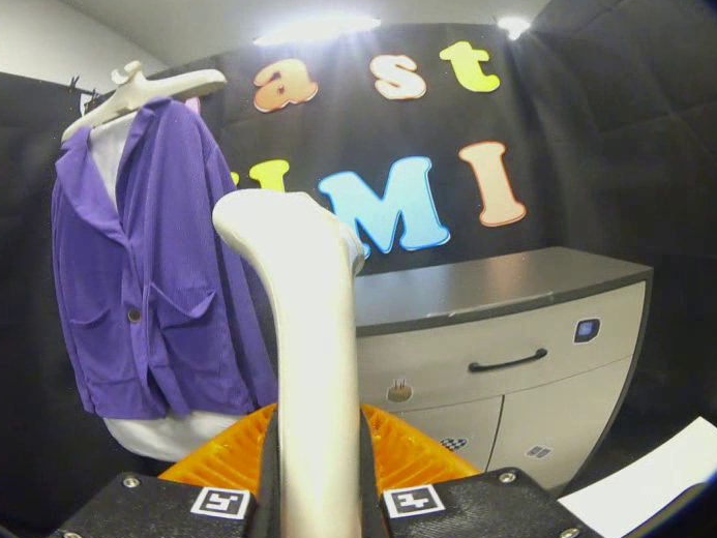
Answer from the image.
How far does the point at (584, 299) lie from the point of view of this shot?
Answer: ~39 centimeters
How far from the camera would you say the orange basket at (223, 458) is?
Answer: ~9 centimeters
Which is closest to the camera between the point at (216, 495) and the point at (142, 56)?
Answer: The point at (216, 495)
